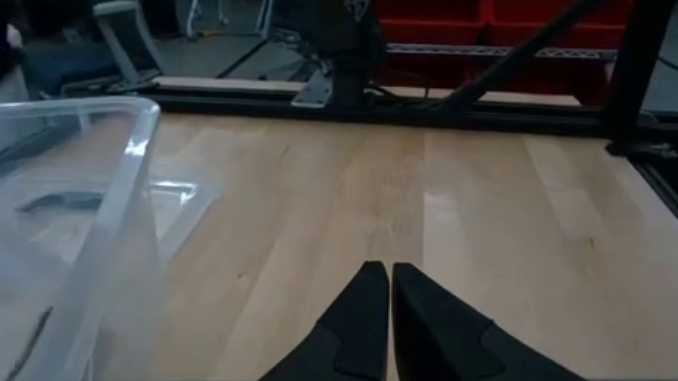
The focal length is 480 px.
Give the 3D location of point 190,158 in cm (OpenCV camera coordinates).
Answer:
(-18.0, -3.9, 58.1)

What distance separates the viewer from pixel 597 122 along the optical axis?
629 mm

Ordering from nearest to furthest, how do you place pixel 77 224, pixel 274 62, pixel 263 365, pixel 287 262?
1. pixel 263 365
2. pixel 287 262
3. pixel 77 224
4. pixel 274 62

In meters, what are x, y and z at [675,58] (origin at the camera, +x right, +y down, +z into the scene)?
(2.622, -1.030, 3.658)

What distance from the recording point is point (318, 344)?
67 mm

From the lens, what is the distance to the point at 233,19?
469.7 cm

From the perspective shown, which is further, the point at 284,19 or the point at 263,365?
the point at 284,19

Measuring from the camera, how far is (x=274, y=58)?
378.6 centimetres

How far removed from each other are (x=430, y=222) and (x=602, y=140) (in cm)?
33.0

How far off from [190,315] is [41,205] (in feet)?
0.797

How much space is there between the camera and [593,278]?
0.380 meters

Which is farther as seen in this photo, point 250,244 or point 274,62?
point 274,62

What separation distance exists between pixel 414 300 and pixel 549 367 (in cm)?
2.7

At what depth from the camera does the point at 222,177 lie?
21.15 inches

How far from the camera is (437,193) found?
50.5 centimetres

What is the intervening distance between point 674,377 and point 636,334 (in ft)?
0.124

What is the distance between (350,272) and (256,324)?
0.293 feet

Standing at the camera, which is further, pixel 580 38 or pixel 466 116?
pixel 580 38

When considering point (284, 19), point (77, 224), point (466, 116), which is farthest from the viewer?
point (284, 19)

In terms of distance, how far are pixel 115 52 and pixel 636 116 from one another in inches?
73.61

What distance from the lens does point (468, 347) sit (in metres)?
0.066

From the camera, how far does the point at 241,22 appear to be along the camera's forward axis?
4639mm

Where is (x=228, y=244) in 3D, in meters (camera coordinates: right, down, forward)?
(-0.098, 0.048, 0.423)
